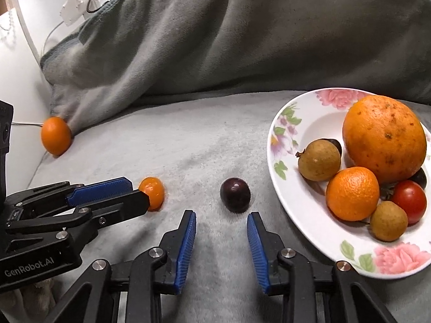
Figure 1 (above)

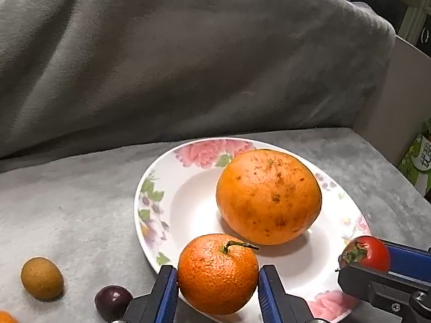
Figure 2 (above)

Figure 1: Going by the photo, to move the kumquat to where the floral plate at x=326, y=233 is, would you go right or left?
Right.

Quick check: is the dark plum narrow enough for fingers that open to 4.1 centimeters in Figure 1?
Yep.

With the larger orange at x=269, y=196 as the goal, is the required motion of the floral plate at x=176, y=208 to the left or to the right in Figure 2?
Right.

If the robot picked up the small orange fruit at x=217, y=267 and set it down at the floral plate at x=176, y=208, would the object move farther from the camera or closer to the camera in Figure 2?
Farther.

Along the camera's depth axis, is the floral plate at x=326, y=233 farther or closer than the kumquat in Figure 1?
Closer.

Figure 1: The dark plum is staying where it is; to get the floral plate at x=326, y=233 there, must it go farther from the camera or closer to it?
Farther.

